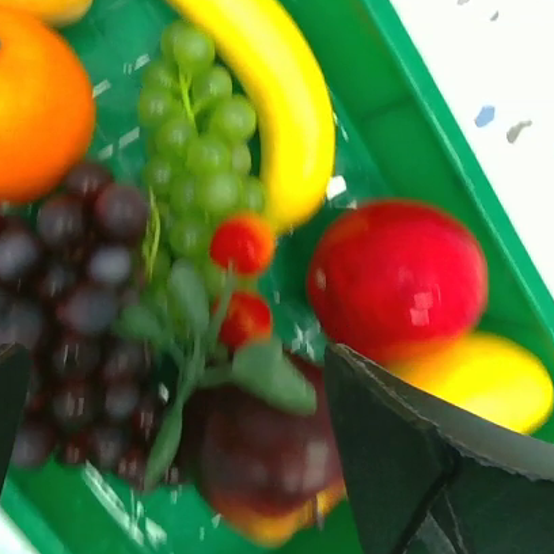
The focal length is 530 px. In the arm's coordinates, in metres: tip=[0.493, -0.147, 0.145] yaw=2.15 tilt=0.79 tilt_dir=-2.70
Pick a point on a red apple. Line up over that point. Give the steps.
Red apple: pixel (395, 277)
Spot straight below the gripper: (159, 320)
Error right in the picture ≈ 0.095 m
Error up in the picture ≈ 0.016 m
Picture right, in the arm's axes = (cos(yaw), sin(yaw)) = (cos(2.15), sin(2.15)) = (-0.547, 0.837)
Picture up, in the arm's axes = (-sin(yaw), cos(yaw)) = (-0.837, -0.547)
Move = error right × picture right + error up × picture up = 0.095 × (-0.547, 0.837) + 0.016 × (-0.837, -0.547) = (-0.065, 0.071) m
Target = tip + move = (0.493, -0.147) + (-0.065, 0.071) = (0.428, -0.076) m
Distance to move = √((-0.065)² + 0.071²) = 0.096 m
Lined up before the move (within 0.02 m)? 0.096 ≥ 0.02, so no
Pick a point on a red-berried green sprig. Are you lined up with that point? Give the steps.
Red-berried green sprig: pixel (238, 246)
Spot straight below the gripper: (159, 320)
Error right in the picture ≈ 0.029 m
Error up in the picture ≈ 0.029 m
Picture right, in the arm's axes = (cos(yaw), sin(yaw)) = (cos(2.15), sin(2.15)) = (-0.547, 0.837)
Picture up, in the arm's axes = (-sin(yaw), cos(yaw)) = (-0.837, -0.547)
Move = error right × picture right + error up × picture up = 0.029 × (-0.547, 0.837) + 0.029 × (-0.837, -0.547) = (-0.040, 0.008) m
Target = tip + move = (0.493, -0.147) + (-0.040, 0.008) = (0.453, -0.139) m
Distance to move = √((-0.040)² + 0.008²) = 0.041 m
Lined up (within 0.02 m)? 0.041 ≥ 0.02, so no
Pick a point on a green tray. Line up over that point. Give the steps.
Green tray: pixel (439, 166)
Spot straight below the gripper: (159, 320)
Error right in the picture ≈ 0.123 m
Error up in the picture ≈ 0.063 m
Picture right, in the arm's axes = (cos(yaw), sin(yaw)) = (cos(2.15), sin(2.15)) = (-0.547, 0.837)
Picture up, in the arm's axes = (-sin(yaw), cos(yaw)) = (-0.837, -0.547)
Move = error right × picture right + error up × picture up = 0.123 × (-0.547, 0.837) + 0.063 × (-0.837, -0.547) = (-0.120, 0.068) m
Target = tip + move = (0.493, -0.147) + (-0.120, 0.068) = (0.373, -0.079) m
Distance to move = √((-0.120)² + 0.068²) = 0.138 m
Lined up before the move (within 0.02 m)? 0.138 ≥ 0.02, so no
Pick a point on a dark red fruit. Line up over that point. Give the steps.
Dark red fruit: pixel (269, 444)
Spot straight below the gripper: (159, 320)
Error right in the picture ≈ 0.039 m
Error up in the picture ≈ -0.045 m
Picture right, in the arm's axes = (cos(yaw), sin(yaw)) = (cos(2.15), sin(2.15)) = (-0.547, 0.837)
Picture up, in the arm's axes = (-sin(yaw), cos(yaw)) = (-0.837, -0.547)
Move = error right × picture right + error up × picture up = 0.039 × (-0.547, 0.837) + (-0.045) × (-0.837, -0.547) = (0.016, 0.057) m
Target = tip + move = (0.493, -0.147) + (0.016, 0.057) = (0.509, -0.090) m
Distance to move = √(0.016² + 0.057²) = 0.059 m
Lined up before the move (within 0.02 m)? 0.059 ≥ 0.02, so no
